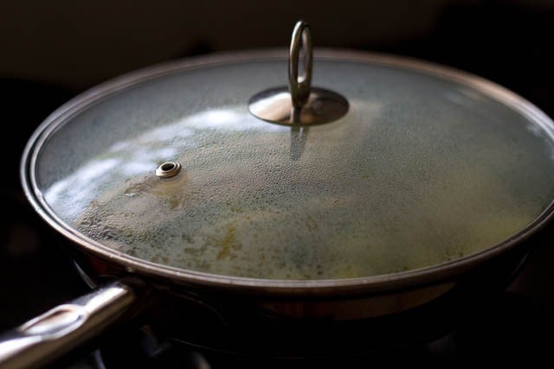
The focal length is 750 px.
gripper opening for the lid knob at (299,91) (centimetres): 6.0
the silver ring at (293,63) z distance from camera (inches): 16.6
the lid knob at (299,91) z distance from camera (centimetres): 43.7
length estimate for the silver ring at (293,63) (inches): 2.0
